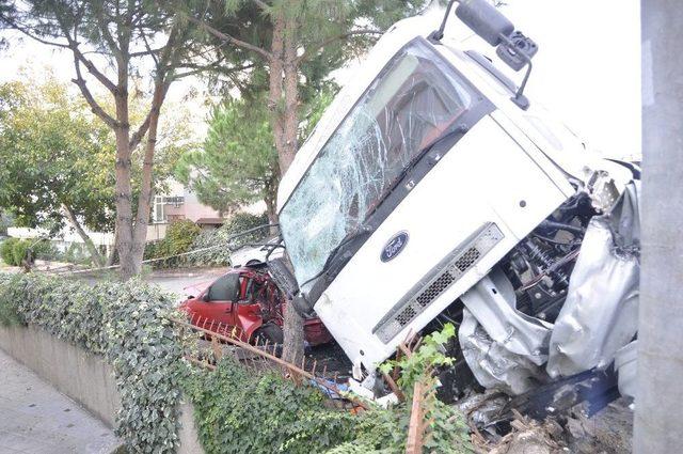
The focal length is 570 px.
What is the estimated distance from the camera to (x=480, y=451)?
2.93m

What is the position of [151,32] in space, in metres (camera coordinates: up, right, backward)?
(2.73, -2.68, -8.02)

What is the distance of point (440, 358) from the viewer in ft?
9.53

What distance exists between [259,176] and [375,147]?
1267 cm

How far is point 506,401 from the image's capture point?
368cm

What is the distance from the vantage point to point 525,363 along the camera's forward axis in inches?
135

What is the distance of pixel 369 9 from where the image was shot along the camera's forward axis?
581 cm

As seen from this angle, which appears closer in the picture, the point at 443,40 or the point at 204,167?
the point at 443,40

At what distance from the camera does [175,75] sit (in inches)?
320

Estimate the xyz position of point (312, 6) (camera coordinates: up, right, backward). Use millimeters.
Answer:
(1950, -260, -5066)

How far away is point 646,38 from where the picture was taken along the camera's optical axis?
1.75 meters

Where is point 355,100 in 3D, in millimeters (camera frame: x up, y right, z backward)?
(891, 102, -4043)

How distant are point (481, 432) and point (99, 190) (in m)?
17.1

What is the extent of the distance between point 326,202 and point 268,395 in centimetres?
154

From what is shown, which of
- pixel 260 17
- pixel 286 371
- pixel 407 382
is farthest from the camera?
pixel 260 17

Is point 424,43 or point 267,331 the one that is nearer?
point 424,43

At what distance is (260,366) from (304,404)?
0.78 m

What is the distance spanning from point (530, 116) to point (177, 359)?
3767 millimetres

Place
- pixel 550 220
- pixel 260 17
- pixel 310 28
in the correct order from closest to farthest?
pixel 550 220
pixel 310 28
pixel 260 17

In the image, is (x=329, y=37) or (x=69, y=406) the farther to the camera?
(x=69, y=406)

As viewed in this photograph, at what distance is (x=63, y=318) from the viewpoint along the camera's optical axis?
748cm

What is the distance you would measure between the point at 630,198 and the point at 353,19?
356 cm

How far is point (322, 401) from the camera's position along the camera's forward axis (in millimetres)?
4070
